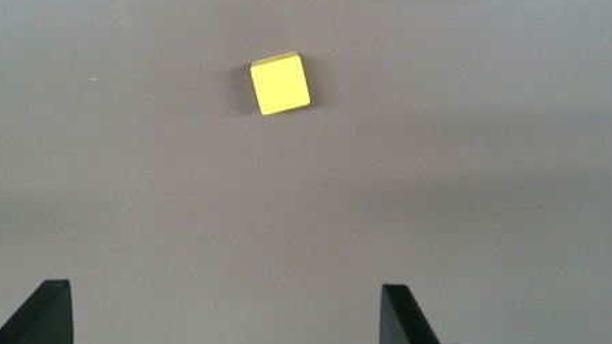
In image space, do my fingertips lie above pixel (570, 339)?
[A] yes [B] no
A
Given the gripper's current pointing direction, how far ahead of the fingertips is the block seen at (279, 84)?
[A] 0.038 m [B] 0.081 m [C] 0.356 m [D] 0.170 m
C
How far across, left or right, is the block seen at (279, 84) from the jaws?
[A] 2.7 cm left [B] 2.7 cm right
B
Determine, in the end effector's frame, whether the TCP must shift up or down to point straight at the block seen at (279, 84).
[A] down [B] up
B
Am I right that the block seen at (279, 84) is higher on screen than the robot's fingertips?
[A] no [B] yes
B
